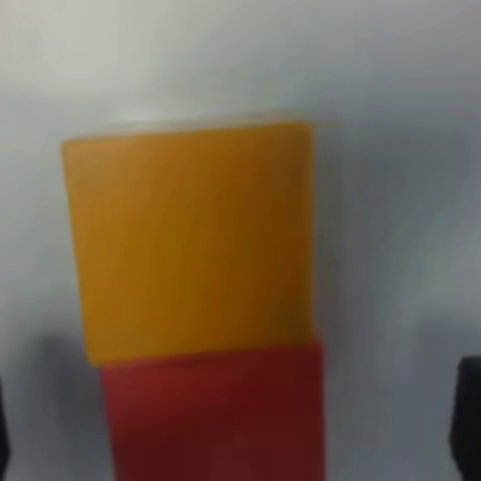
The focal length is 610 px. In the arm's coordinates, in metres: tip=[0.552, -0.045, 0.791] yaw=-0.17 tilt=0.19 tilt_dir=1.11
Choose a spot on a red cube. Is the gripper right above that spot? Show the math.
Red cube: at (215, 411)
Spot straight below the gripper: (214, 393)
Offset right in the image: about 0.000 m
Offset up in the image: about -0.001 m
Image right, in the arm's axes = (cos(yaw), sin(yaw)) = (cos(-0.17), sin(-0.17)) = (0.986, -0.169)
Image up, in the arm's axes = (-sin(yaw), cos(yaw)) = (0.169, 0.986)
Move = offset right * image right + offset up * image up = 0.000 * (0.986, -0.169) + (-0.001) * (0.169, 0.986) = (0.000, -0.001) m
Goal = tip + move = (0.552, -0.045) + (0.000, -0.001) = (0.552, -0.046) m
Distance to move = sqrt(0.000^2 + (-0.001)^2) = 0.001 m
Lined up (within 0.02 m)? 0.001 < 0.02, so yes
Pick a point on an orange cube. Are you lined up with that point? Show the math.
Orange cube: at (194, 241)
Spot straight below the gripper: (214, 393)
Offset right in the image: about -0.005 m
Offset up in the image: about 0.033 m
Image right, in the arm's axes = (cos(yaw), sin(yaw)) = (cos(-0.17), sin(-0.17)) = (0.986, -0.169)
Image up, in the arm's axes = (-sin(yaw), cos(yaw)) = (0.169, 0.986)
Move = offset right * image right + offset up * image up = -0.005 * (0.986, -0.169) + 0.033 * (0.169, 0.986) = (0.001, 0.033) m
Goal = tip + move = (0.552, -0.045) + (0.001, 0.033) = (0.553, -0.012) m
Distance to move = sqrt(0.001^2 + 0.033^2) = 0.033 m
Lined up (within 0.02 m)? 0.033 >= 0.02, so no
